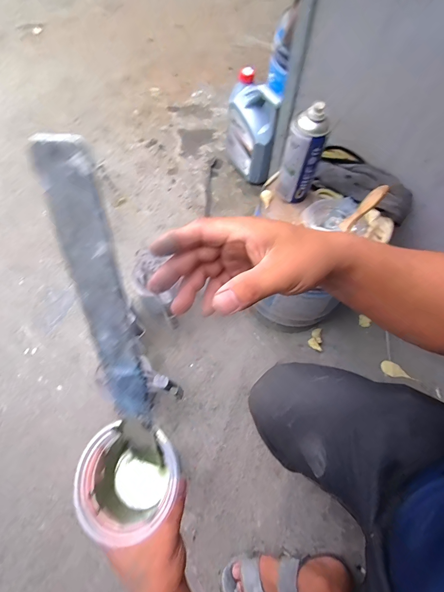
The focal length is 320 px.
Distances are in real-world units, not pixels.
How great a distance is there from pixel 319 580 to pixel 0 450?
721mm

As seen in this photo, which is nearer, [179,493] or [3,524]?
[179,493]

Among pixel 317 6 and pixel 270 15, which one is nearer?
pixel 317 6

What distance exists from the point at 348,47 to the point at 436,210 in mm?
336

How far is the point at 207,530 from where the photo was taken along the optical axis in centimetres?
68.4

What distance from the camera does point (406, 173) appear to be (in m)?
0.61

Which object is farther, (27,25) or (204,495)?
(27,25)

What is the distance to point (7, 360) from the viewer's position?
0.81 meters

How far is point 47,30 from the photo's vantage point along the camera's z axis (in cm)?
154.3

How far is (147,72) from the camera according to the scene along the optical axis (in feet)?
4.43

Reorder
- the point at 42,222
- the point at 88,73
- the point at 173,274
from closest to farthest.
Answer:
the point at 173,274 < the point at 42,222 < the point at 88,73

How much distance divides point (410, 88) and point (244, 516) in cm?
87.8

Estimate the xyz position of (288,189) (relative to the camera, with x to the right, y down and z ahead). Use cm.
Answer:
(12.6, -20.1, 59.8)

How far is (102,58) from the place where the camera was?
4.906 ft

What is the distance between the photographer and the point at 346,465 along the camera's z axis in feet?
1.49

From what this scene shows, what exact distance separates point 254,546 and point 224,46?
2012 mm

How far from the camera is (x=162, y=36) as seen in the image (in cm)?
149.0

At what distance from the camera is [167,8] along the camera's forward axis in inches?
61.24

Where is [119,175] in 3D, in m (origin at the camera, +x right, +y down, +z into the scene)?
(-0.362, -0.426, 1.113)

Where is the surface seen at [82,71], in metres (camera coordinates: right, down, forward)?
(-0.650, -1.050, 1.475)

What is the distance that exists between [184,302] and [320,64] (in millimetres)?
557

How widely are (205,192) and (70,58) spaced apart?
110.2cm

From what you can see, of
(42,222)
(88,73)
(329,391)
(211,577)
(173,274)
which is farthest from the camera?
(88,73)
